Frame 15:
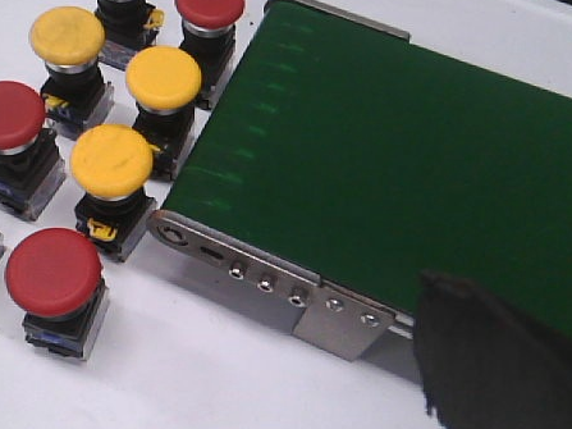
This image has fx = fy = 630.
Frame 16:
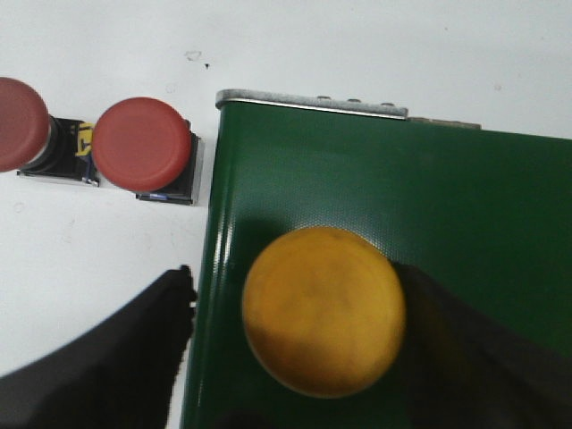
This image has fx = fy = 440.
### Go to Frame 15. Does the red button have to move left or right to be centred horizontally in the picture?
right

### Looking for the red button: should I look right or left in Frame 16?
left

